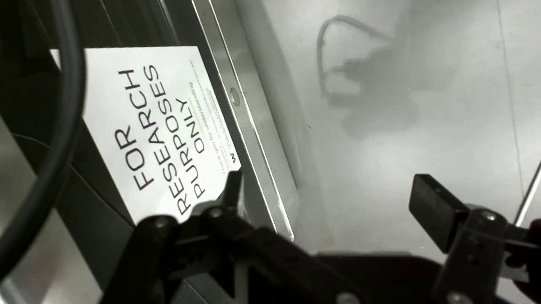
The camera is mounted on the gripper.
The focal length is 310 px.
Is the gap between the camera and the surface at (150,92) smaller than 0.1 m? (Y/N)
N
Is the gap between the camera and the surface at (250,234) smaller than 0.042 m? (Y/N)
N
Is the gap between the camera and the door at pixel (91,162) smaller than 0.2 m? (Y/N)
N
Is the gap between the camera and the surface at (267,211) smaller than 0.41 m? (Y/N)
N
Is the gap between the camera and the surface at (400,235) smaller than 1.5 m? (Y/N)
Y
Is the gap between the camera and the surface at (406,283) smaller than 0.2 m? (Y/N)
Y
